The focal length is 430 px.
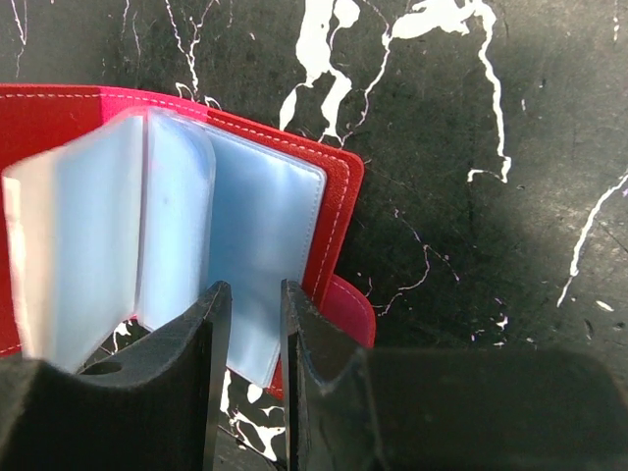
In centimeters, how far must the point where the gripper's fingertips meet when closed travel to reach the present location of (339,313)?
3.1

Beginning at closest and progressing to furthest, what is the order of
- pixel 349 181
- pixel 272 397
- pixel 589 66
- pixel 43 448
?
pixel 43 448, pixel 589 66, pixel 349 181, pixel 272 397

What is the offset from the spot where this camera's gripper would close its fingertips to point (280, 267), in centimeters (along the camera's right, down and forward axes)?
(0.9, -0.8, 0.1)

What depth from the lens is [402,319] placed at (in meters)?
0.146

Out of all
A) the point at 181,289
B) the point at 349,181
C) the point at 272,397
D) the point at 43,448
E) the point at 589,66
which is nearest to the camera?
the point at 43,448

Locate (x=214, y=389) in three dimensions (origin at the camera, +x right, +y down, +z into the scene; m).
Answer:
(-0.029, 0.045, 0.122)

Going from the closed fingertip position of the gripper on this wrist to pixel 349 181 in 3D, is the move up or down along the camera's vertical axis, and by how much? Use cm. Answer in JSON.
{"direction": "up", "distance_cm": 3.6}

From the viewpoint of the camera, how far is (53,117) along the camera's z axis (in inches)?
5.06

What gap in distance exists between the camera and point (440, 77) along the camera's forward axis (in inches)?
4.64

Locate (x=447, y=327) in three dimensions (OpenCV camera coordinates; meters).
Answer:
(0.043, 0.030, 0.141)

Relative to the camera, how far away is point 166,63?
0.148 metres

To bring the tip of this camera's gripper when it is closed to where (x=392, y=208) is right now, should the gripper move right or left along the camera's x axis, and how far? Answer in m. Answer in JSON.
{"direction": "right", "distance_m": 0.046}

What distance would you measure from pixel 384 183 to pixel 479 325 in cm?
5.3

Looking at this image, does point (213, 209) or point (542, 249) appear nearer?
point (542, 249)

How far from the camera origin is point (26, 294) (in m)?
0.110

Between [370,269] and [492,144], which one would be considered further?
[370,269]

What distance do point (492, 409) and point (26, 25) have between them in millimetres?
215

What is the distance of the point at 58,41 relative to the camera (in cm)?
16.3

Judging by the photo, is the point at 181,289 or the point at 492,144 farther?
the point at 181,289

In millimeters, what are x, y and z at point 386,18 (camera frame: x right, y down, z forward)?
(19, -59, 118)

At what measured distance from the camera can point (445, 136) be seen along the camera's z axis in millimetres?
122

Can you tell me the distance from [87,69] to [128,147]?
0.053 meters

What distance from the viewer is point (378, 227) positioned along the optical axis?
139 mm

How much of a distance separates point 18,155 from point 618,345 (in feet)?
0.600

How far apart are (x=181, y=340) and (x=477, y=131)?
9.3 centimetres

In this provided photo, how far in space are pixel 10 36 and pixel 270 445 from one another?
0.216 metres

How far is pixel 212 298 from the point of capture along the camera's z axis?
0.123 meters
